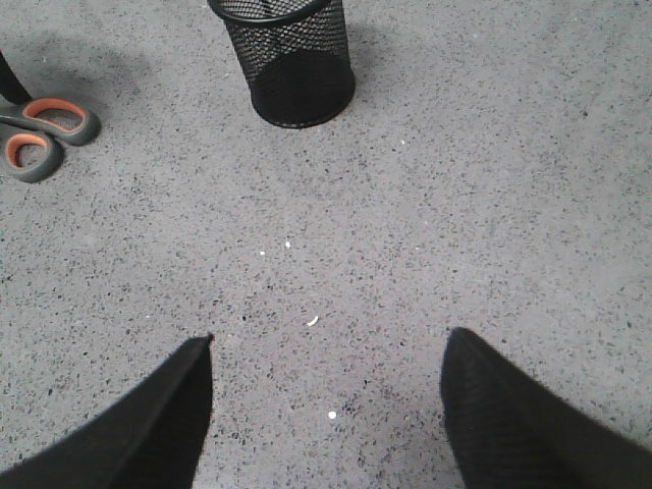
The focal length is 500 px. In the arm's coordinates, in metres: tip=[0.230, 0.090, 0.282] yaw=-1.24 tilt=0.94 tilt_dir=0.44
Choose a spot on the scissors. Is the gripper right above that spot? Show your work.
Scissors: at (23, 127)
Where the gripper would land: (385, 470)
Offset right in the image: about -0.266 m
Offset up in the image: about 0.263 m
Image right, in the arm's axes = (cos(yaw), sin(yaw)) = (cos(-1.24), sin(-1.24)) = (0.325, -0.946)
Image up, in the arm's axes = (-sin(yaw), cos(yaw)) = (0.946, 0.325)
Move = offset right * image right + offset up * image up = -0.266 * (0.325, -0.946) + 0.263 * (0.946, 0.325) = (0.162, 0.337) m
New position = tip + move = (0.230, 0.090) + (0.162, 0.337) = (0.392, 0.427) m
Distance to move = sqrt(0.162^2 + 0.337^2) = 0.374 m
Lined up (within 0.02 m)? 0.374 >= 0.02, so no
